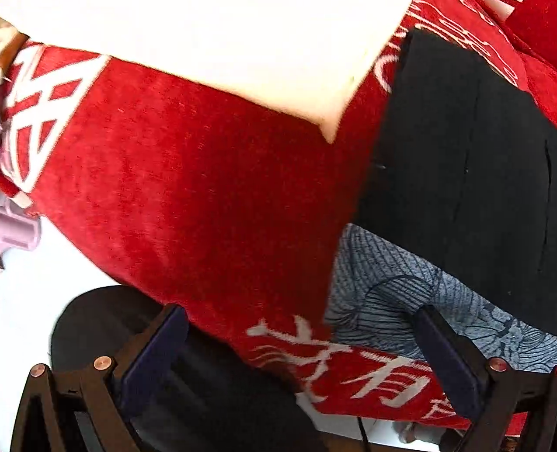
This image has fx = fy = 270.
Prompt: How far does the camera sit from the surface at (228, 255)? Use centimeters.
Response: About 13.4 cm from the camera.

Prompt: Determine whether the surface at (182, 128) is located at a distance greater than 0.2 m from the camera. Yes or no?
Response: no

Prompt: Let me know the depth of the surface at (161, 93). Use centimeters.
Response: Estimated at 14.6 cm.

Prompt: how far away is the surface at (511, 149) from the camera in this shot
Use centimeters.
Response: 11.1 cm from the camera.

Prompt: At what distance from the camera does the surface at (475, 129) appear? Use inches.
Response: It's roughly 4.5 in from the lens.

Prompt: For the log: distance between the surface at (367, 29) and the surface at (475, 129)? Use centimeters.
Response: 10.5 cm or so.

